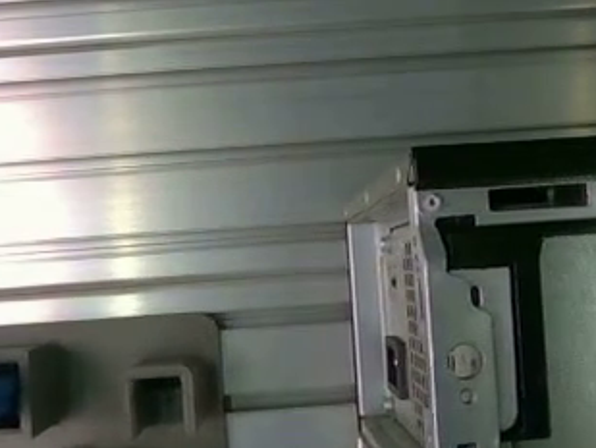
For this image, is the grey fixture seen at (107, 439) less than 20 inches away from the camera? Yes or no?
Yes.
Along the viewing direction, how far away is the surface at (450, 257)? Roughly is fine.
8 inches.
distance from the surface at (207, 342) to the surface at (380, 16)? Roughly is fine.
7 inches.
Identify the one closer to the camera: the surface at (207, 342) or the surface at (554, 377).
The surface at (554, 377).
